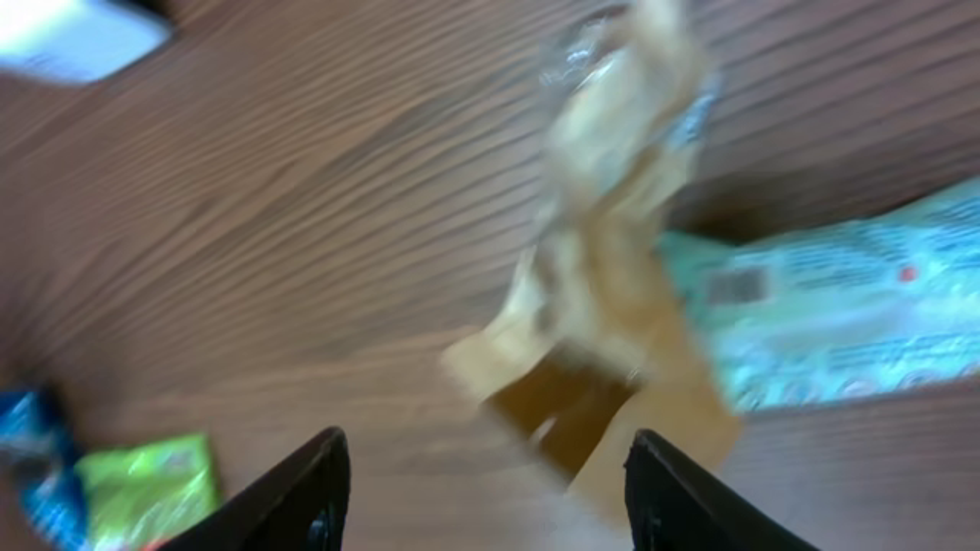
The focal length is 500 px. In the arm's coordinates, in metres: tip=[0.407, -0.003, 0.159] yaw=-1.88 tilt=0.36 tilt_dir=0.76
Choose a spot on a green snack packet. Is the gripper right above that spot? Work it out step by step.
Green snack packet: pixel (150, 495)
Spot straight below the gripper: (590, 263)
Error right in the image ≈ -0.322 m
Error up in the image ≈ -0.207 m
Image right, in the arm's axes = (cos(yaw), sin(yaw)) = (cos(-1.88), sin(-1.88)) = (-0.304, -0.953)
Image up, in the arm's axes = (-sin(yaw), cos(yaw)) = (0.953, -0.304)
Move = error right × image right + error up × image up = -0.322 × (-0.304, -0.953) + (-0.207) × (0.953, -0.304) = (-0.099, 0.370) m
New position = tip + move = (0.407, -0.003) + (-0.099, 0.370) = (0.308, 0.367) m
Distance to move = √((-0.099)² + 0.370²) = 0.383 m
Lined up (within 0.02 m)? 0.383 ≥ 0.02, so no
